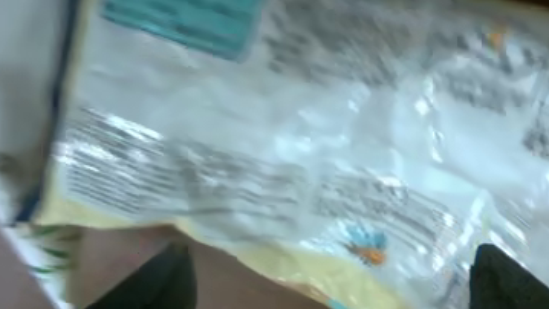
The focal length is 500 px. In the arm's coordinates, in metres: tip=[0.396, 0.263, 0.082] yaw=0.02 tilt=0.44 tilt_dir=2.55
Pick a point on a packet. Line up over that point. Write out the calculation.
Packet: pixel (383, 121)
Where the gripper would land: (396, 177)
Error right in the image ≈ -0.004 m
Error up in the image ≈ 0.017 m
Image right, in the arm's axes = (cos(yaw), sin(yaw)) = (cos(0.02), sin(0.02)) = (1.000, 0.020)
Image up, in the arm's axes = (-sin(yaw), cos(yaw)) = (-0.020, 1.000)
Move = error right * image right + error up * image up = -0.004 * (1.000, 0.020) + 0.017 * (-0.020, 1.000) = (-0.004, 0.017) m
Target = tip + move = (0.396, 0.263) + (-0.004, 0.017) = (0.392, 0.280) m
Length of the move = sqrt((-0.004)^2 + 0.017^2) = 0.017 m
Lined up before moving (within 0.02 m)? 0.017 < 0.02, so yes
